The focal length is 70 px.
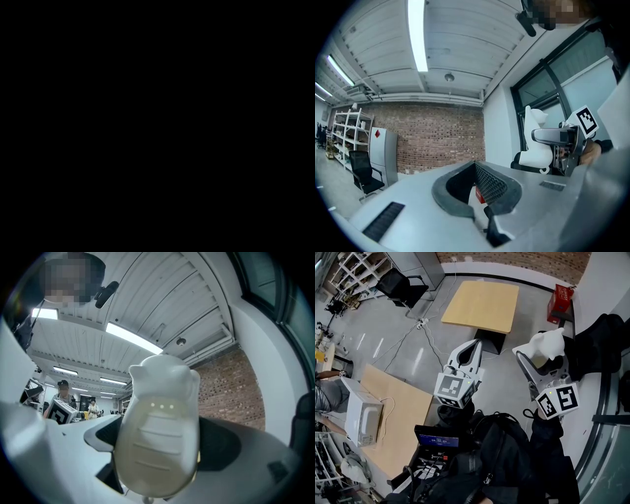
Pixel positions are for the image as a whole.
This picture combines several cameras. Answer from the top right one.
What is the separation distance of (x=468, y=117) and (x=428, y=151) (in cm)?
151.5

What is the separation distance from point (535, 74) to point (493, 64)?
90.5cm

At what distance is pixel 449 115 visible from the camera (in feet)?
6.97

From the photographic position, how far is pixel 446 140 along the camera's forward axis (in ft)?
6.37

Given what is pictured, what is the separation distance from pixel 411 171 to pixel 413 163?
0.767 ft

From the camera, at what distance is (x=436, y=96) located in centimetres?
174.3

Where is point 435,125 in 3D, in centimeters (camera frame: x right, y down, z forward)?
(-108.6, 3.9, 193.0)

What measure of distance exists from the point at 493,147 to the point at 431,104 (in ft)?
7.09

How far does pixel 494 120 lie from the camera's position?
5.970 feet

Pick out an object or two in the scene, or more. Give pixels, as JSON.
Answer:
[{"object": "soap dish", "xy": [532, 144]}]

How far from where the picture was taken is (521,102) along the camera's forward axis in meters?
1.52

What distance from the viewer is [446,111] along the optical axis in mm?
2121

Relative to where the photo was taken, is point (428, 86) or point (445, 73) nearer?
point (445, 73)

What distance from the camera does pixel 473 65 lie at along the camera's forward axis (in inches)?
52.57

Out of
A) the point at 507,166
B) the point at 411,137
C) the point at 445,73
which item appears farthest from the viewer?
the point at 411,137

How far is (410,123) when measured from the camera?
1.72m

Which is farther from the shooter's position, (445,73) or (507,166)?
(445,73)

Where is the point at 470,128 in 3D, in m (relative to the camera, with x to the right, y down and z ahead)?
(-0.104, 0.116, 2.231)
